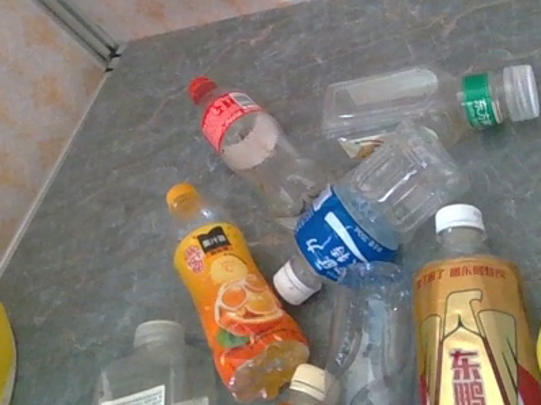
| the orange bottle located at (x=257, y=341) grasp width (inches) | 2.1 |
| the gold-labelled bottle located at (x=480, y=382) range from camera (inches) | 10.4 |
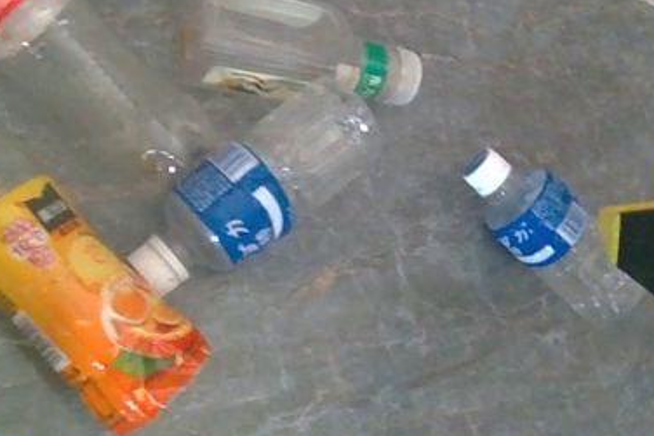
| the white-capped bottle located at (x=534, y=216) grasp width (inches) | 2.3 |
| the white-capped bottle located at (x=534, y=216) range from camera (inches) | 19.1 |
